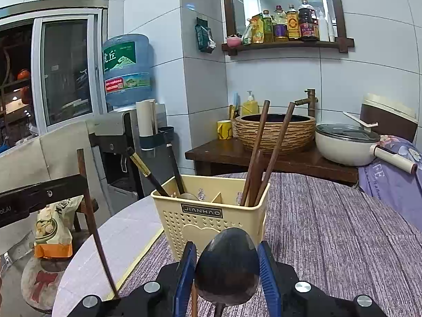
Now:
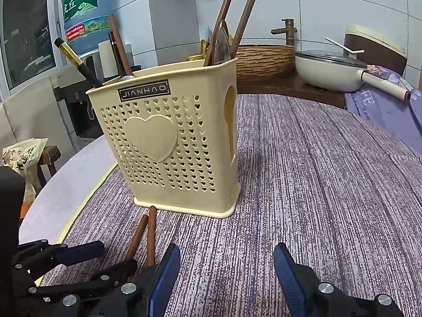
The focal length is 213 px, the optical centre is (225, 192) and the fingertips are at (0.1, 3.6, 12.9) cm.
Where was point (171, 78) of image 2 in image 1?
[224, 208]
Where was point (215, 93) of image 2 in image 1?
[255, 224]
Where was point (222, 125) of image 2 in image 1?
[255, 241]
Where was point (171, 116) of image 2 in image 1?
[221, 231]
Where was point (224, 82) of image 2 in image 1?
[261, 214]
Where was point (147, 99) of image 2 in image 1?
[204, 216]
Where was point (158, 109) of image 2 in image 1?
[212, 224]
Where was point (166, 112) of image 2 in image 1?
[218, 228]
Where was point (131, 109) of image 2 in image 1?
[190, 219]
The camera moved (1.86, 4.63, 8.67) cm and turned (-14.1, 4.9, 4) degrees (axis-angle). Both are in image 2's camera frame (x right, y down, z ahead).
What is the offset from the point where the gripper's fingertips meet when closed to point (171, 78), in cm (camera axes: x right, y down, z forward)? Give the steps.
In image 1: (224, 208)
Lens distortion: too large to triangulate
Depth ≈ 13.6 cm
Right of the camera ≈ -4.0 cm
Down from the camera ≈ -8.3 cm
From the fingertips = (right, down, depth) − fingertips = (-4.0, -8.3, 13.6) − (0.1, 3.6, 12.9) = (-4.1, -11.9, 0.7) cm
Would the fingertips close on that exact spot? no
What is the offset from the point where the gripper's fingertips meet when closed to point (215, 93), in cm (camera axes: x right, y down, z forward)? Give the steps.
In image 1: (255, 224)
Lens distortion: too large to triangulate
Depth ≈ 14.0 cm
Right of the camera ≈ -0.7 cm
Down from the camera ≈ -7.0 cm
From the fingertips = (right, down, depth) − fingertips = (-0.7, -7.0, 14.0) − (0.1, 3.6, 12.9) = (-0.8, -10.6, 1.1) cm
Would the fingertips close on that exact spot? no
